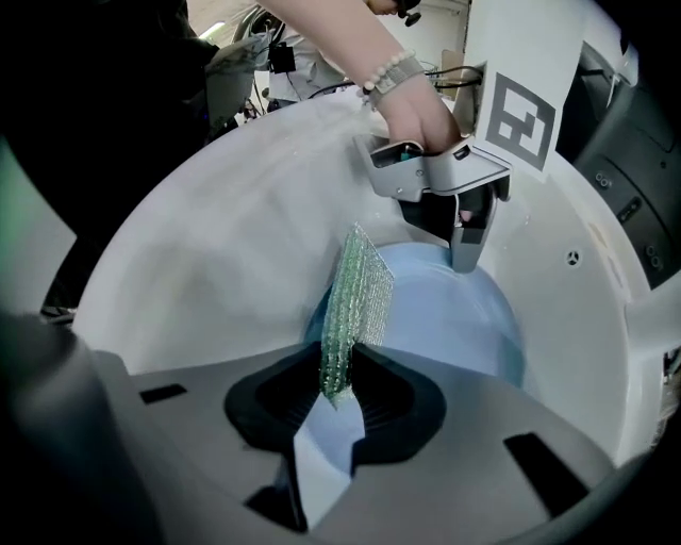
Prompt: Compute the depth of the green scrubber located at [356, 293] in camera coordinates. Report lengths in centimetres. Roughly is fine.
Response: roughly 11 cm

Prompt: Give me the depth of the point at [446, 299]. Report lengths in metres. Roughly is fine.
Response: roughly 0.17 m

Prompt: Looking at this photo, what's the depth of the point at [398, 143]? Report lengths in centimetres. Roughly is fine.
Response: roughly 11 cm

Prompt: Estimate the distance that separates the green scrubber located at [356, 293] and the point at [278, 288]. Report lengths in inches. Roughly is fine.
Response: roughly 3 in

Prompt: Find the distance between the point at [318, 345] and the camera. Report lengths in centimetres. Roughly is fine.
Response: roughly 10 cm

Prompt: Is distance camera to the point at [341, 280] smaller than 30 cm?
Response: yes

